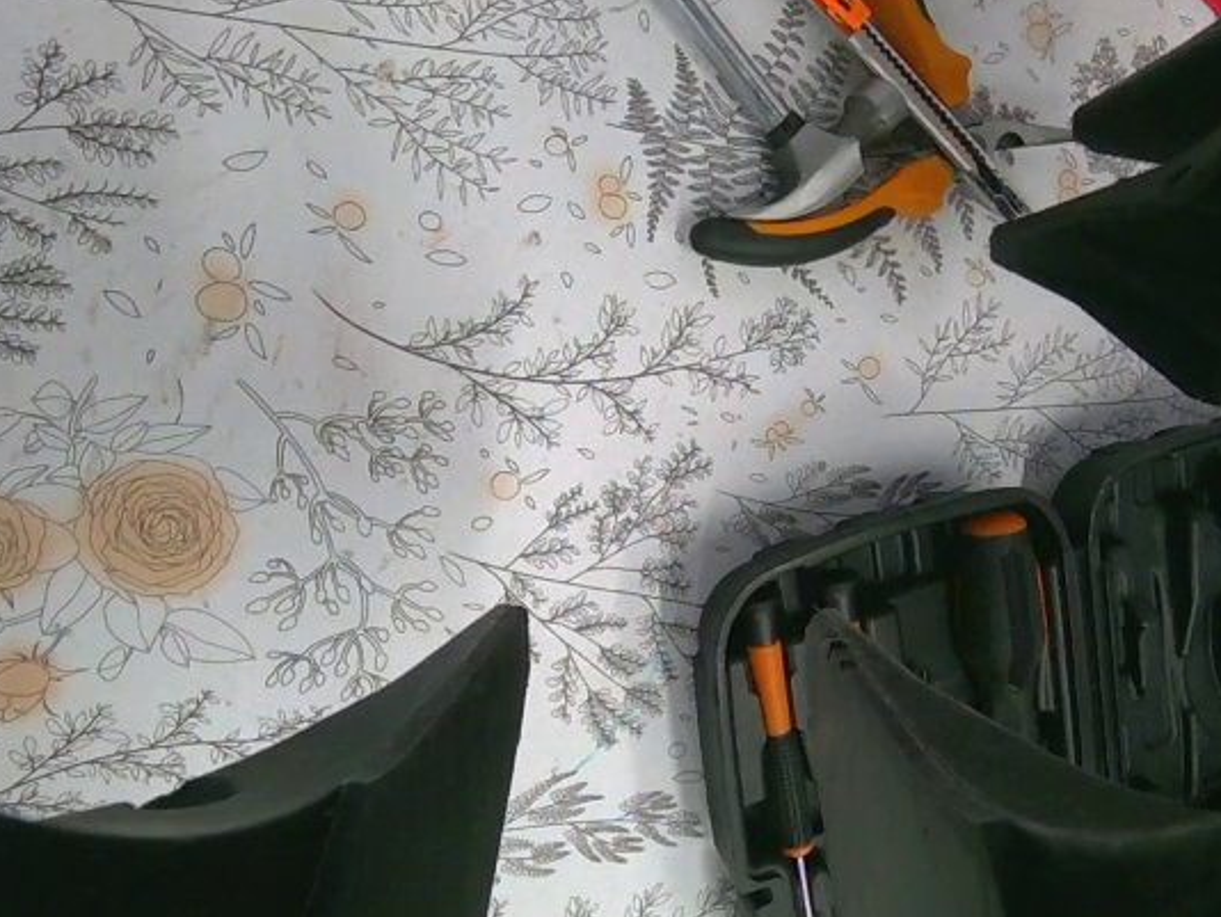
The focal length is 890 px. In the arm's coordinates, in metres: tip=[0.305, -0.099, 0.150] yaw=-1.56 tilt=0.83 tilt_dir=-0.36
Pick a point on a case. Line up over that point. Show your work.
Case: at (1199, 680)
Spot straight below the gripper: (508, 520)
Offset right in the image: about 0.293 m
Offset up in the image: about -0.082 m
Image right, in the arm's axes = (cos(yaw), sin(yaw)) = (cos(-1.56), sin(-1.56)) = (0.011, -1.000)
Image up, in the arm's axes = (-sin(yaw), cos(yaw)) = (1.000, 0.011)
Move = offset right * image right + offset up * image up = 0.293 * (0.011, -1.000) + (-0.082) * (1.000, 0.011) = (-0.079, -0.294) m
New position = tip + move = (0.305, -0.099) + (-0.079, -0.294) = (0.226, -0.393) m
Length of the move = sqrt((-0.079)^2 + (-0.294)^2) = 0.304 m
Lined up before moving (within 0.02 m)? 0.304 >= 0.02, so no
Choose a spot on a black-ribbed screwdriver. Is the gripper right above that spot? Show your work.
Black-ribbed screwdriver: at (783, 760)
Spot straight below the gripper: (508, 520)
Offset right in the image: about 0.082 m
Offset up in the image: about -0.080 m
Image right, in the arm's axes = (cos(yaw), sin(yaw)) = (cos(-1.56), sin(-1.56)) = (0.011, -1.000)
Image up, in the arm's axes = (-sin(yaw), cos(yaw)) = (1.000, 0.011)
Move = offset right * image right + offset up * image up = 0.082 * (0.011, -1.000) + (-0.080) * (1.000, 0.011) = (-0.079, -0.083) m
New position = tip + move = (0.305, -0.099) + (-0.079, -0.083) = (0.226, -0.182) m
Length of the move = sqrt((-0.079)^2 + (-0.083)^2) = 0.115 m
Lined up (within 0.02 m)? 0.115 >= 0.02, so no
